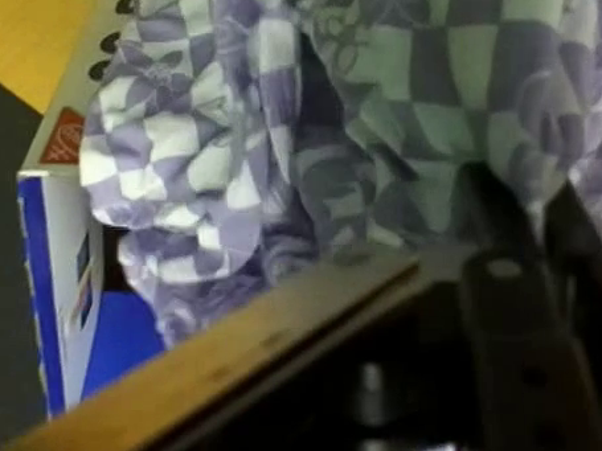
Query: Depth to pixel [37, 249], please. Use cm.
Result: 31.7
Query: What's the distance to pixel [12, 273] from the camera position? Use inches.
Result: 69.5
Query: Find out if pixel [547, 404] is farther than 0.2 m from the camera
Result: no
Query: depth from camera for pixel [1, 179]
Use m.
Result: 1.611
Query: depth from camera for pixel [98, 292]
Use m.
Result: 0.409
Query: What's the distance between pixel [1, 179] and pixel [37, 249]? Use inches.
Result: 53.5
